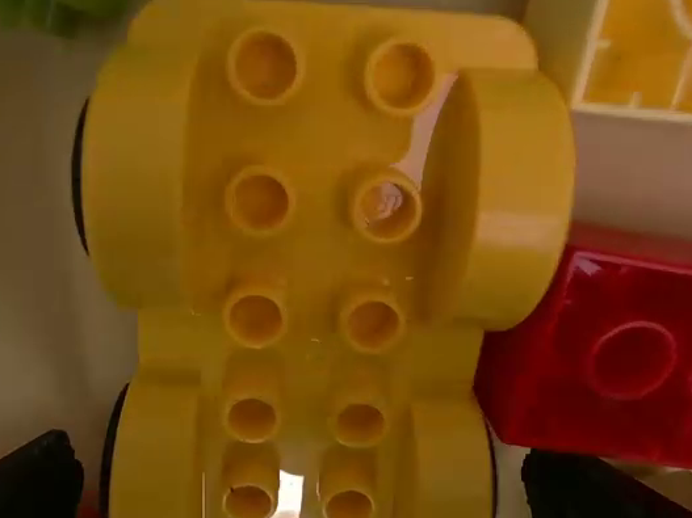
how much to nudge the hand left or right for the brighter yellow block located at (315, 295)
0.2 centimetres right
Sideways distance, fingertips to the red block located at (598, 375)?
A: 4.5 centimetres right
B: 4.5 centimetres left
A
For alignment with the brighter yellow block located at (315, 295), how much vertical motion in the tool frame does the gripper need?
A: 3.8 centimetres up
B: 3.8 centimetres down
A
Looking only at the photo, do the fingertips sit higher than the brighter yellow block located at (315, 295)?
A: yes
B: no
B
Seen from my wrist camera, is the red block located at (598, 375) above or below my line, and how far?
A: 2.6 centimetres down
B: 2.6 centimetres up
B
